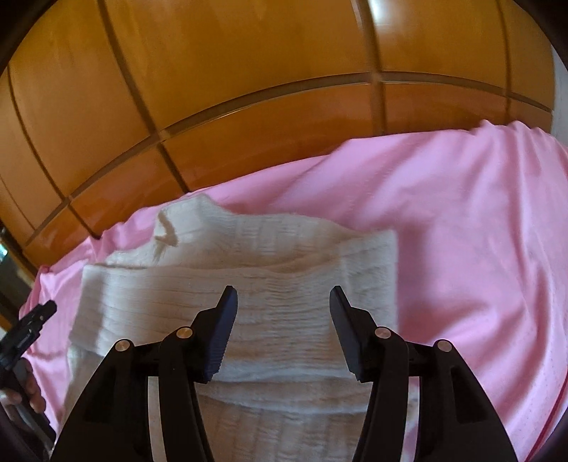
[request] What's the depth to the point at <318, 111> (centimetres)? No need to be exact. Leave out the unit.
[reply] 32
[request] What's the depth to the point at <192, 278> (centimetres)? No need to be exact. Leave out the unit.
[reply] 22
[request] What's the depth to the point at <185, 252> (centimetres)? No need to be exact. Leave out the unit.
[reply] 25
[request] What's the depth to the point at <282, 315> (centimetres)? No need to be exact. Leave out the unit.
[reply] 18
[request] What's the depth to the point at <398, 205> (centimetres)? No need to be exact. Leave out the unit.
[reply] 24
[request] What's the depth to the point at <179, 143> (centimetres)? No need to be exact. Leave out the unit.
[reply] 34
